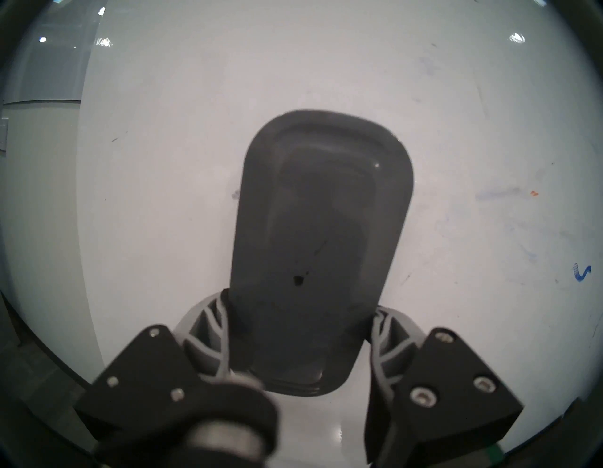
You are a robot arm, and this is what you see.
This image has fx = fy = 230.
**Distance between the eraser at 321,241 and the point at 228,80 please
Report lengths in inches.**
The direct distance between the eraser at 321,241 and the point at 228,80 works out to 3.0in.

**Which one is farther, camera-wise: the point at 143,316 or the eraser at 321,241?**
For the point at 143,316 versus the eraser at 321,241, the deeper object is the point at 143,316.

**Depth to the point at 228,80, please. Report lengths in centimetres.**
In this image, the depth of the point at 228,80 is roughly 9.0cm.

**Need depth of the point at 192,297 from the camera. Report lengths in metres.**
The depth of the point at 192,297 is 0.127m.

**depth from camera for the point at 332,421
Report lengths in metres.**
The range from the camera to the point at 332,421 is 0.142m.

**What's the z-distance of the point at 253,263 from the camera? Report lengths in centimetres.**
The point at 253,263 lies at roughly 9.3cm from the camera.

